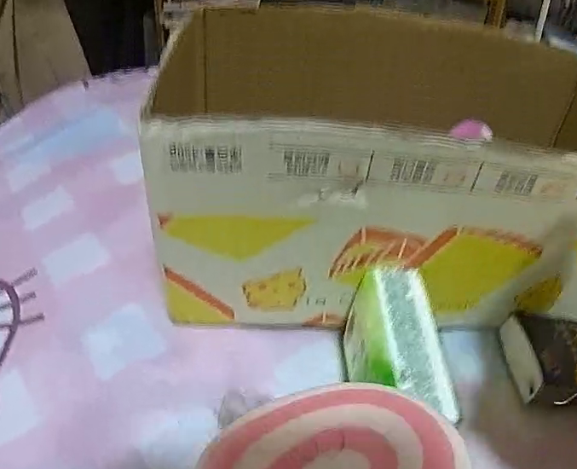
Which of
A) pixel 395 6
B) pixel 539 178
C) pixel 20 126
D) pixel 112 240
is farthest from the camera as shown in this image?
pixel 395 6

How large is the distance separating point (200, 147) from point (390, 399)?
4.35 inches

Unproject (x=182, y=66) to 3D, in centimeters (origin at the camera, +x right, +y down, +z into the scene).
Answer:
(-5.2, -8.5, 25.1)

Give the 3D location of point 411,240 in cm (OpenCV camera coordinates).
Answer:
(4.9, 0.1, 21.1)

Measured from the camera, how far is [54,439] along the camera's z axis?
20.1cm

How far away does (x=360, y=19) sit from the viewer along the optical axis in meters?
0.287

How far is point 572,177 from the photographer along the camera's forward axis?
0.609ft

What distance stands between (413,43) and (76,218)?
0.758 ft

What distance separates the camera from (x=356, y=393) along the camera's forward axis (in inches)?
4.37

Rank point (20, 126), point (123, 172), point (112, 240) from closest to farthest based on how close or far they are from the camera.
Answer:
point (112, 240)
point (123, 172)
point (20, 126)

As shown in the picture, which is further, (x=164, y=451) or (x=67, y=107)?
(x=67, y=107)

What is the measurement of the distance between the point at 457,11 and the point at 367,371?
1.039m

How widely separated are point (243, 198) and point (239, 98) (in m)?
0.145

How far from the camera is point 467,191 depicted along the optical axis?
19.2 centimetres

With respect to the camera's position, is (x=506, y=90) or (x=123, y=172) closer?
(x=506, y=90)

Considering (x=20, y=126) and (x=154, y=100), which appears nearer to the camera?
(x=154, y=100)

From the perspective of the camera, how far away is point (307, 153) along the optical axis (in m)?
0.182

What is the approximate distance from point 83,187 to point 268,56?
5.97 inches

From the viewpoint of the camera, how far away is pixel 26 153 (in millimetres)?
406

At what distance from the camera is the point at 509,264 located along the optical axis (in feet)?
0.722

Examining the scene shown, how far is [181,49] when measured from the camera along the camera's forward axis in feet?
0.799

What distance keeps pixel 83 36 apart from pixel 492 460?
1099 mm

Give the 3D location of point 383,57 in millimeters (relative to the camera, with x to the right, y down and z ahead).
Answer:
(55, -108, 302)
